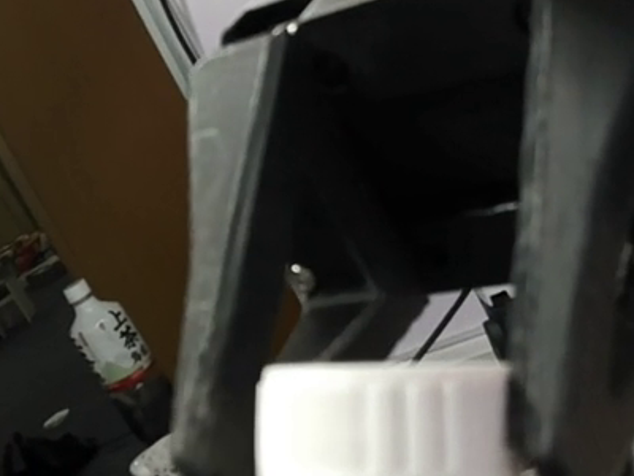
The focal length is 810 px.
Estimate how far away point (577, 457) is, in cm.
8.1
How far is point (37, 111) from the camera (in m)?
1.040
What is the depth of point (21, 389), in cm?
323.9
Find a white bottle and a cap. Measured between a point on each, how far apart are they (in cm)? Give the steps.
White bottle: at (384, 462), depth ~ 8.1 cm
Cap: at (78, 289), depth ~ 87.4 cm
Offset in the image plane ~ 35.2 cm
Depth offset = 87.4 - 8.1 = 79.3 cm
Total distance = sqrt(offset in the image plane**2 + depth offset**2) = sqrt(35.2**2 + 79.3**2) = 86.8 cm
